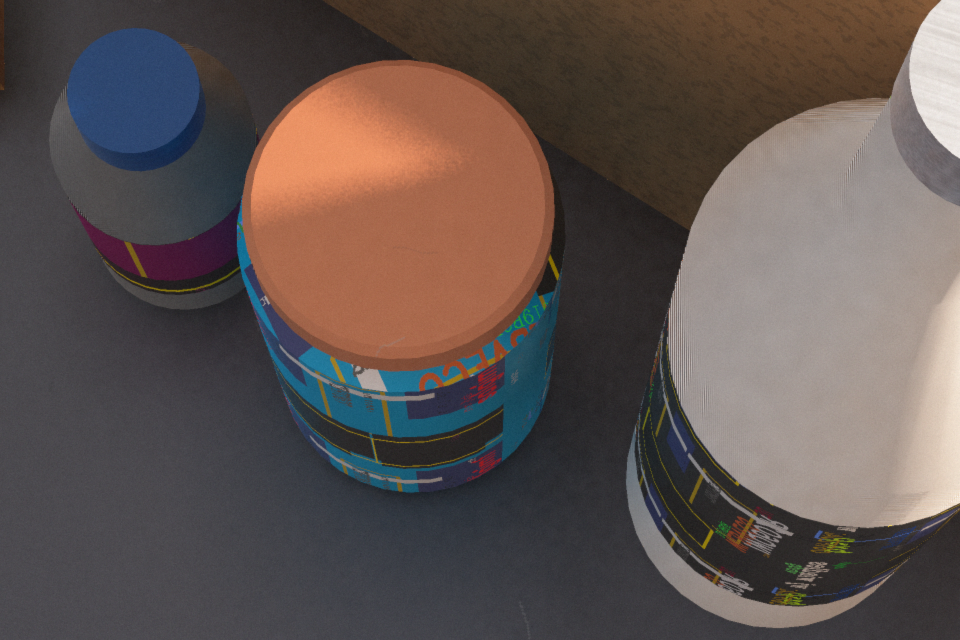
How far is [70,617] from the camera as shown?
2.052 ft

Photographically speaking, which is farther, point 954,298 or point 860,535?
point 860,535

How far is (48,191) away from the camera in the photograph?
0.654 m

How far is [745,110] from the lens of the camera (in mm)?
551

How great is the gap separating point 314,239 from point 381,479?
0.125m

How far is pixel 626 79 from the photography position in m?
0.579

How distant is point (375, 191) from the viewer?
0.507m

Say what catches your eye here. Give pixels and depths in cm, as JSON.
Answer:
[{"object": "bottle", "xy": [156, 164], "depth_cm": 56.0}]

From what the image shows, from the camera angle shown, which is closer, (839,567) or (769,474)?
(769,474)

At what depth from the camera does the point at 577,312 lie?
2.117 ft

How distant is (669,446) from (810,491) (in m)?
0.067

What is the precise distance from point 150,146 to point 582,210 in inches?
5.67

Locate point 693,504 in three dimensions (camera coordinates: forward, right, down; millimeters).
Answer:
(531, 46, 40)

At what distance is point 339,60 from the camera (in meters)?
0.663

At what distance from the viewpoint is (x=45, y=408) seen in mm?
639

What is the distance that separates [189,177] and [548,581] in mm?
144

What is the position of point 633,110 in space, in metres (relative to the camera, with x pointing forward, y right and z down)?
(0.595, 0.037, -0.051)
